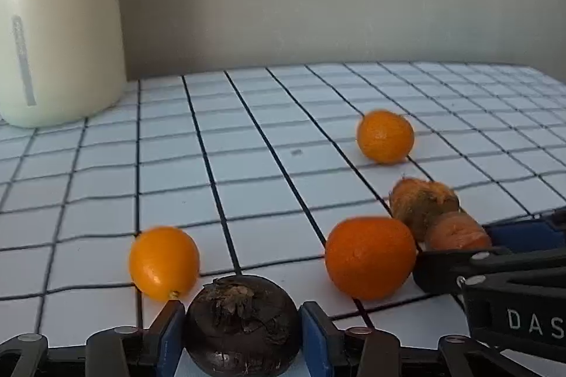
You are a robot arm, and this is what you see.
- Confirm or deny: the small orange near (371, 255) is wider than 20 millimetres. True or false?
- true
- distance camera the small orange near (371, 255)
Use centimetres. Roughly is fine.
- Roughly 17 centimetres from the viewpoint.
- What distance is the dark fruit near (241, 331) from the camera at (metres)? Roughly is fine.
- It's 0.13 metres away.
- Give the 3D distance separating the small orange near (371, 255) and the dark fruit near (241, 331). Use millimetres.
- 70 millimetres or so.
